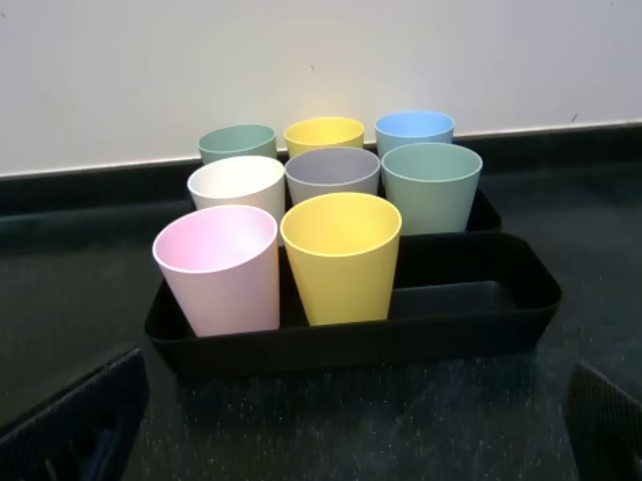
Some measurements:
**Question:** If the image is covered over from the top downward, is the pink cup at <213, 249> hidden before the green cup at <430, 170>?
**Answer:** No.

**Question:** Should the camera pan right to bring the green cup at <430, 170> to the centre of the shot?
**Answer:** Yes.

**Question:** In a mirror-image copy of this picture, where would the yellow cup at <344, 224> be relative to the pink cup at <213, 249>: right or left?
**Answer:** Left.

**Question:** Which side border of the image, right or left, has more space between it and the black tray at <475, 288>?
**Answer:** Left.

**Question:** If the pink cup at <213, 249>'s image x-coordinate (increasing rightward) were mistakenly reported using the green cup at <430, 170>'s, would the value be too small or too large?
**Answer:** Too large.

